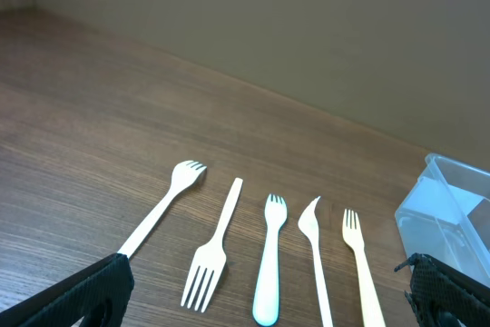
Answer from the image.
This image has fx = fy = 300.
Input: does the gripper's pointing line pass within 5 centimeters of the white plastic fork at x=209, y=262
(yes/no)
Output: no
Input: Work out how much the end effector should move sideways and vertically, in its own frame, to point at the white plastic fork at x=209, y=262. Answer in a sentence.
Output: Move 5.7 centimeters left and 12.2 centimeters down.
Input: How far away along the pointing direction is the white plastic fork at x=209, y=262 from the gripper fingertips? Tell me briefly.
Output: Roughly 12.7 centimeters.
